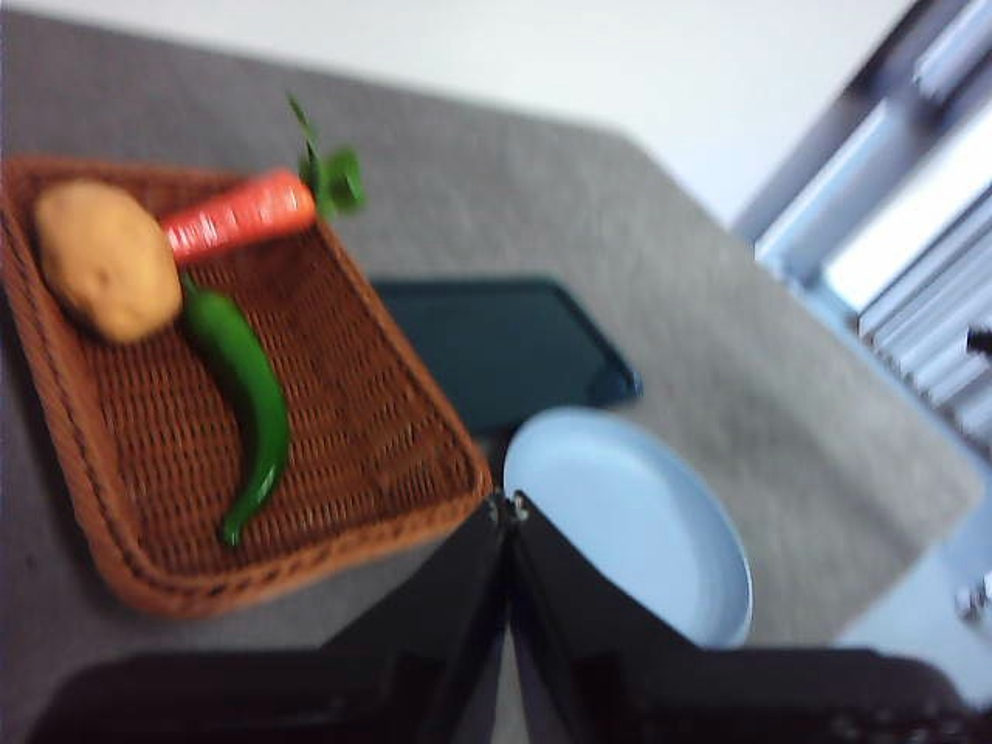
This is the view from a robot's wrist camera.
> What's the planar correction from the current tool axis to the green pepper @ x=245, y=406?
Left: 14.4 centimeters; down: 8.1 centimeters.
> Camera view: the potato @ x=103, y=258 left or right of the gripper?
Left.
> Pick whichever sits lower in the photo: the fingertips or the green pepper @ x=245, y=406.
The fingertips.
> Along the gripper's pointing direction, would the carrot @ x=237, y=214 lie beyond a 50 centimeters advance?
No.
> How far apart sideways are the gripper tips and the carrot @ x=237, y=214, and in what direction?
Left: 16.9 centimeters.
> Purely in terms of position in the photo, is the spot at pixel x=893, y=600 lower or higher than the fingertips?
Lower.
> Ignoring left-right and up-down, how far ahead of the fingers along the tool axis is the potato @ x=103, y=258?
About 24.4 centimeters.
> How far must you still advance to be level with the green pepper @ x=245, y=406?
About 24.1 centimeters.
